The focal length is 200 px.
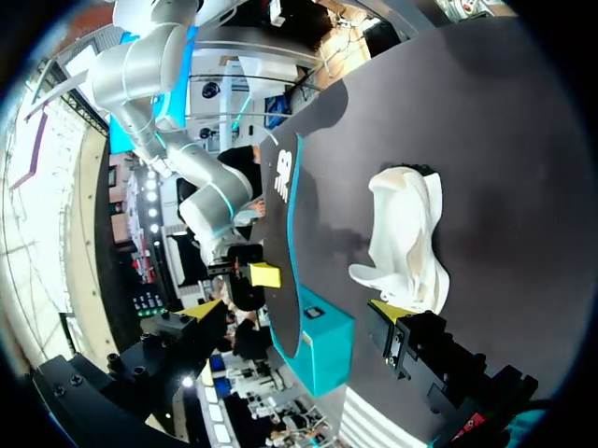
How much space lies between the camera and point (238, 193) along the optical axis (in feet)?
1.462

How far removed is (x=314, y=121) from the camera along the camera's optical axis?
52.5cm

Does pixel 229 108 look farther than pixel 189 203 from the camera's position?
Yes

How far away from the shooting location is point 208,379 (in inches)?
164.62

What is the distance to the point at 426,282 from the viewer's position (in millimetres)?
233

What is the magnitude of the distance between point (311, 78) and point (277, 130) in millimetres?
1484

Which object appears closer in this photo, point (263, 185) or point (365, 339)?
point (365, 339)

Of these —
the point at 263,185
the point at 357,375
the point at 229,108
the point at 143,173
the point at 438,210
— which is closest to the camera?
the point at 438,210

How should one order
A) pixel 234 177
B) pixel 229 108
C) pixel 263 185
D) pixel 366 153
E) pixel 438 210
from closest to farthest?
pixel 438 210 < pixel 366 153 < pixel 234 177 < pixel 263 185 < pixel 229 108

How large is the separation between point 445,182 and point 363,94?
0.259m

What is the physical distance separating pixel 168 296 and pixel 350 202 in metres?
6.394

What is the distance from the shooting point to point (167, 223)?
4850mm

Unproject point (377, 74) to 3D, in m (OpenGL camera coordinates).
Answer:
(0.168, 0.325, -0.295)

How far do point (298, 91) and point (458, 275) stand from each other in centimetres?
236.5

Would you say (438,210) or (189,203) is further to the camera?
(189,203)

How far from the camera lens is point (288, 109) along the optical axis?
6.937ft

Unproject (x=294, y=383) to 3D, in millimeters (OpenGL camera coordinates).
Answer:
(-57, -3642, -3615)

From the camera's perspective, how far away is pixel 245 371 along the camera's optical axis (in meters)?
4.433

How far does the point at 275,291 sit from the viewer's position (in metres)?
0.225

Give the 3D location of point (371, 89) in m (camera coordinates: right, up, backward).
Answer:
(0.158, 0.297, -0.322)

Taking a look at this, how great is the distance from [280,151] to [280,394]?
5.201 metres

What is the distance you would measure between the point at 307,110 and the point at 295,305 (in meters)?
0.572

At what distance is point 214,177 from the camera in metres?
0.436
